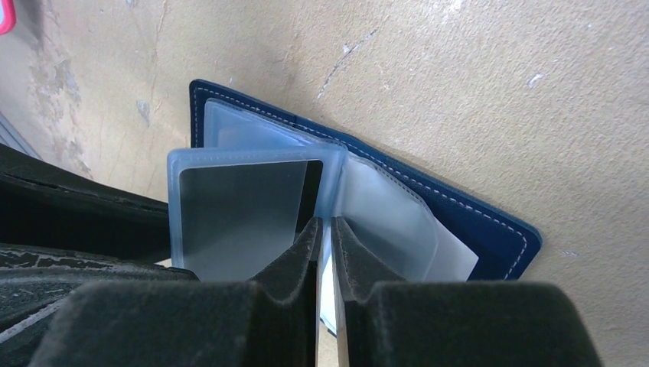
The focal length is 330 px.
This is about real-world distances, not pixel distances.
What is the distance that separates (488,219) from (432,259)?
0.026 meters

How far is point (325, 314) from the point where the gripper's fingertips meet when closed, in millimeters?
60

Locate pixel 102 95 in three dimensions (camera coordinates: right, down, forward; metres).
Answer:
(-0.171, -0.071, 0.247)

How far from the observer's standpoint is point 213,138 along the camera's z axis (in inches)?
6.51

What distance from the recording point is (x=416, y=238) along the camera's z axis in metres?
0.126

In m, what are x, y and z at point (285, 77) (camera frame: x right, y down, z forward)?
(-0.020, -0.048, 0.144)

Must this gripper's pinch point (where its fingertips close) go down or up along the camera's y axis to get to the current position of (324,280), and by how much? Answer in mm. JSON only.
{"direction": "down", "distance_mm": 29}

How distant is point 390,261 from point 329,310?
5.8 cm

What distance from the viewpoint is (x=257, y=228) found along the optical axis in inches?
5.39

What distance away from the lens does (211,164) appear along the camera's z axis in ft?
0.373

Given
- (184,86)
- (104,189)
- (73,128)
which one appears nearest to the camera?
(104,189)

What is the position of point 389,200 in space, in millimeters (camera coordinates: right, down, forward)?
(23, 4, 127)

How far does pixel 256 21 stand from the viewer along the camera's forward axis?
143 mm

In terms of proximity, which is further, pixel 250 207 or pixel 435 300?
pixel 250 207

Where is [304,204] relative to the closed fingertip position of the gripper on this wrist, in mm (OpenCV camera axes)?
(-9, -9, -8)

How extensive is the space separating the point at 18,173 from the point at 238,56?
9.5cm

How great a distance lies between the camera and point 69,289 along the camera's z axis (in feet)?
0.301

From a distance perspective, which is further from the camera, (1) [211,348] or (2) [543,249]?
(2) [543,249]

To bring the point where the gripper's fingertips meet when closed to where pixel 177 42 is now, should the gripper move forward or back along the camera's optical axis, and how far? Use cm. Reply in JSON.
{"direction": "forward", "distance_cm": 2.7}

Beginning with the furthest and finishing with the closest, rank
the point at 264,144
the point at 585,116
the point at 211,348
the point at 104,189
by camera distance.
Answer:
the point at 264,144 > the point at 104,189 > the point at 585,116 > the point at 211,348

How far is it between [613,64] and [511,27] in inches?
1.05

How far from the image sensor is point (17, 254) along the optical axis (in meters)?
0.086

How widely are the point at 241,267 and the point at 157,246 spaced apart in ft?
0.112

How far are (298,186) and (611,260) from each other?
0.106m

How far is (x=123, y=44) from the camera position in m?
0.207

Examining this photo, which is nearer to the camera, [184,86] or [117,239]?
[117,239]

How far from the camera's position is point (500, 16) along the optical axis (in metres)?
0.093
